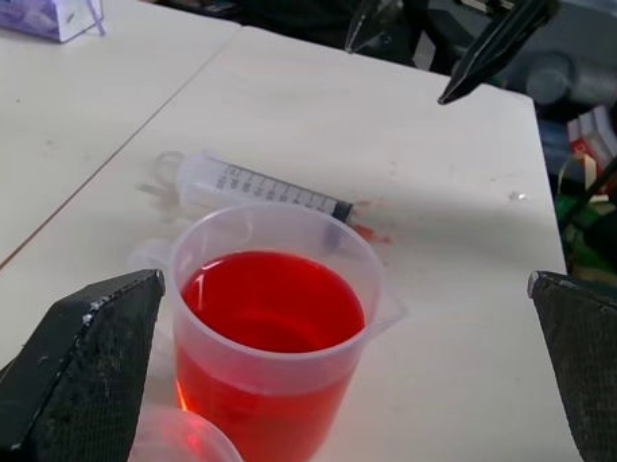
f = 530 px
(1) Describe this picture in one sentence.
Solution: A clear plastic beaker of red liquid stands on a white table with a syringe lying behind it, seen between two black gripper fingers.
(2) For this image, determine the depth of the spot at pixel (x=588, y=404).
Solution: 8.2 cm
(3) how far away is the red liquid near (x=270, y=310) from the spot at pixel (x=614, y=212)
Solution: 109.0 cm
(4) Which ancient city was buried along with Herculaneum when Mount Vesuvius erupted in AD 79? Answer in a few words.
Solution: Pompeii
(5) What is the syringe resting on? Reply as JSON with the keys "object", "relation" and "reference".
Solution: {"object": "syringe", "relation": "on", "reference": "white table"}
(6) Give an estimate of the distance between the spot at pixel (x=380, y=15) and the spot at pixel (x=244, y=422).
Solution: 30.2 cm
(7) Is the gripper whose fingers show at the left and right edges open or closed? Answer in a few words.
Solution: It is open.
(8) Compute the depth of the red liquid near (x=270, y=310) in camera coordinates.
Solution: 25.9 cm
